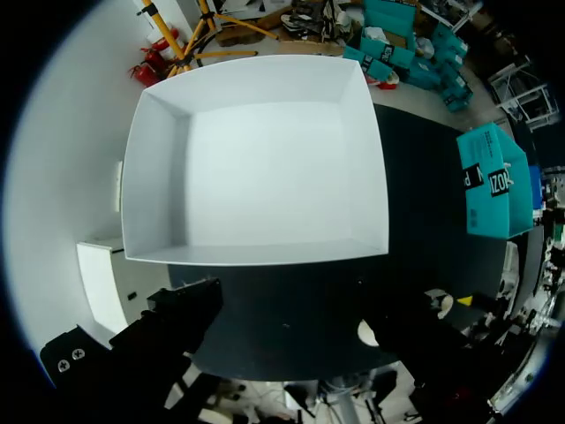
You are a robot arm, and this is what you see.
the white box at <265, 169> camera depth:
341 mm
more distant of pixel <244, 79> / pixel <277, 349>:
Pixel <277, 349>
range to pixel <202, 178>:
342 mm
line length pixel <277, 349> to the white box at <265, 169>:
391 mm
